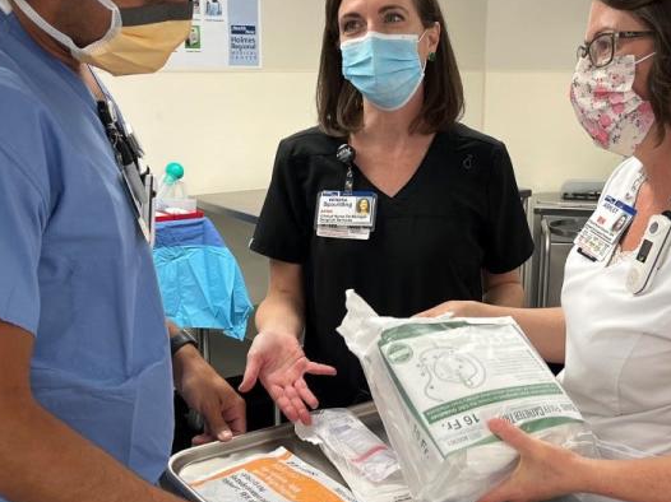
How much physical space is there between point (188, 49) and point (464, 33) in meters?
1.46

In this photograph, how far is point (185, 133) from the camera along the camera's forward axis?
3.85 m

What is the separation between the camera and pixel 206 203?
146 inches

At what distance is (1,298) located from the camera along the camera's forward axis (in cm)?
85

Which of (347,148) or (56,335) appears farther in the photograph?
(347,148)

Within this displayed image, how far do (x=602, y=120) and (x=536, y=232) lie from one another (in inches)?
113

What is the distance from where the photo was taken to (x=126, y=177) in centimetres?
106

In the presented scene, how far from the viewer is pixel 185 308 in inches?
120

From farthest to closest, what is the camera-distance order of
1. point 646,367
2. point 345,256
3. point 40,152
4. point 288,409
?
point 345,256 → point 288,409 → point 646,367 → point 40,152

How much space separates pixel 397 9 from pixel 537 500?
1.06 meters

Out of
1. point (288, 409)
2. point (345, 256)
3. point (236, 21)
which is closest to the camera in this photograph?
point (288, 409)

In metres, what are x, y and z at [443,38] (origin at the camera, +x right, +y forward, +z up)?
(0.22, 1.82, 0.42)

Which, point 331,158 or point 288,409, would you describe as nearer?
point 288,409

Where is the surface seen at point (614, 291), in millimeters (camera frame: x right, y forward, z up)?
(363, 1157, -52)

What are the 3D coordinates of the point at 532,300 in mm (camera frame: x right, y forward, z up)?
(891, 4044, -222)

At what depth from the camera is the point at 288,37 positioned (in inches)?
159

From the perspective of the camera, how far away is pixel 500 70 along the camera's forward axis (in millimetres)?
4587

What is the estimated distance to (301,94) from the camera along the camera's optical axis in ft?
13.5

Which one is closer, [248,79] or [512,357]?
[512,357]

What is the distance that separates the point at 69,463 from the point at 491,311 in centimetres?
78

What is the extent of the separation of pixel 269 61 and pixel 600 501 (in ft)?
10.2

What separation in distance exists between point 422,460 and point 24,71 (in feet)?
1.93

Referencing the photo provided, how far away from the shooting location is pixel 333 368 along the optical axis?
5.15ft
